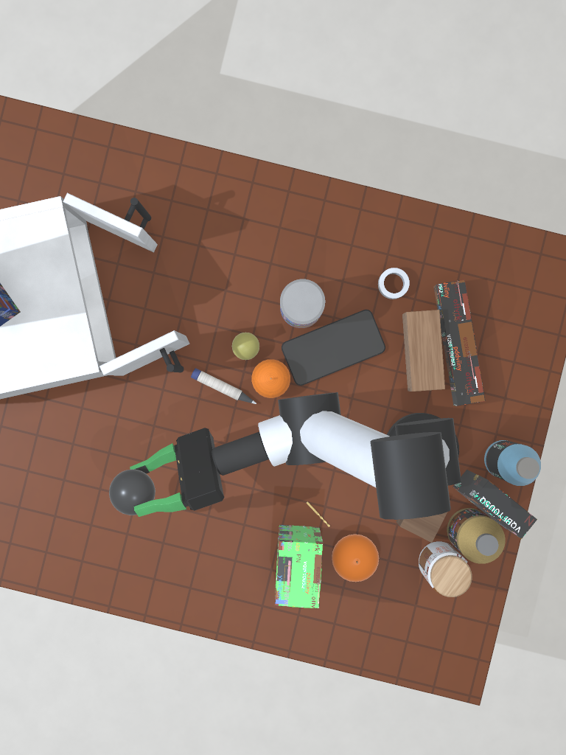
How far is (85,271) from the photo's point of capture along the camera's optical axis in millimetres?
1631

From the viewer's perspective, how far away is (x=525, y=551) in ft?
7.383

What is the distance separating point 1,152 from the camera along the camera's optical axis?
1647 millimetres

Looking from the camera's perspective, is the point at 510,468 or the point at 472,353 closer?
the point at 510,468

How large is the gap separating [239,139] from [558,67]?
0.700m

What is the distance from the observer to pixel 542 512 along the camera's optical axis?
225.0 centimetres

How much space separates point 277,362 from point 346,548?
30.0cm

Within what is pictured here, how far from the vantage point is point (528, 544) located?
225.0 centimetres

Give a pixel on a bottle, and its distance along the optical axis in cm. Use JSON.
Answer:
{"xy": [512, 462], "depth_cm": 150.3}

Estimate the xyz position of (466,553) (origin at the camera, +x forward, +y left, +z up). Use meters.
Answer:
(1.533, -0.267, -0.256)

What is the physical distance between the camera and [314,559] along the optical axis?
147.8 centimetres

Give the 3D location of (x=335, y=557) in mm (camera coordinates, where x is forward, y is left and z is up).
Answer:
(1595, -80, -272)

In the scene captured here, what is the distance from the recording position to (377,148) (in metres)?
2.253

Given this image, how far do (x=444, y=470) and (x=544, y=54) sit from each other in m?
1.332

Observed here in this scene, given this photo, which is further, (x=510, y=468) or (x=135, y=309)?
(x=135, y=309)

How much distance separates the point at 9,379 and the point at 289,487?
46.4cm

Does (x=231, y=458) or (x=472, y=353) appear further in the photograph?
(x=472, y=353)

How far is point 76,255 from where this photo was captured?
5.352ft
